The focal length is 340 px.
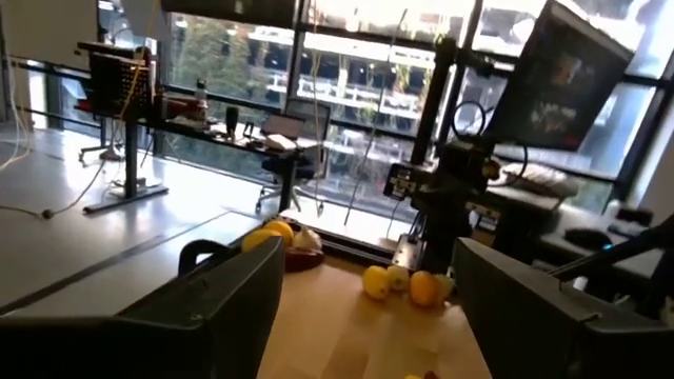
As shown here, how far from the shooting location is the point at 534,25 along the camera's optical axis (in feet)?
2.605

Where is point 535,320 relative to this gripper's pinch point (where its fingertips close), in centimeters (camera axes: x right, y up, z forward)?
(2.9, -0.6, -4.2)

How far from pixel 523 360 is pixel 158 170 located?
4.021 metres

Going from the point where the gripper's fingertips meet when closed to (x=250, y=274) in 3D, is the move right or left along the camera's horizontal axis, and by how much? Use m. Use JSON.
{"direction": "left", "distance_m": 0.030}

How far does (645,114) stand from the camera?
8.946ft

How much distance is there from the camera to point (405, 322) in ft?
1.777

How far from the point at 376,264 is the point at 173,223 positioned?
2.283m

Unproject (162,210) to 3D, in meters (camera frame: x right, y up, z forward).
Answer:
(-1.423, -0.139, 2.729)

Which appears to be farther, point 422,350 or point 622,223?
point 622,223

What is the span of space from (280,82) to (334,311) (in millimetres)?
3184

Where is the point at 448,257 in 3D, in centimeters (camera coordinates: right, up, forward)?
(20.5, -12.2, 64.5)

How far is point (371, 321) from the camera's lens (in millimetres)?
528

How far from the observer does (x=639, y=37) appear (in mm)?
2634

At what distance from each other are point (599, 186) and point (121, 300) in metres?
3.596

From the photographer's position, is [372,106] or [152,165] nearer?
[372,106]

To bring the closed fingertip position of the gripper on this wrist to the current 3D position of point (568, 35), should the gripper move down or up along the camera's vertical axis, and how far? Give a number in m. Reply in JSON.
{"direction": "up", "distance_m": 0.420}

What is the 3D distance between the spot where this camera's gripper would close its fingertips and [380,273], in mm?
498

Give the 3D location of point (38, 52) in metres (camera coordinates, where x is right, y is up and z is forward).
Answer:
(-3.028, 1.414, 3.398)

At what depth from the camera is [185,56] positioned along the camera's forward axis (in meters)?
3.509

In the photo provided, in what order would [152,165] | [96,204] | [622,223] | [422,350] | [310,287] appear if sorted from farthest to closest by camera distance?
[152,165] → [96,204] → [622,223] → [310,287] → [422,350]

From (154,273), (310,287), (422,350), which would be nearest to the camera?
(422,350)

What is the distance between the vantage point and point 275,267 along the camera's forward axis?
95 millimetres

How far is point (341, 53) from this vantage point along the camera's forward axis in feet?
10.599

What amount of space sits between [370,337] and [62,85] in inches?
178.73

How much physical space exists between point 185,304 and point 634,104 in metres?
3.674

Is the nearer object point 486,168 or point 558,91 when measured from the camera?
point 486,168

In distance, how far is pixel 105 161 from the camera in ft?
11.177
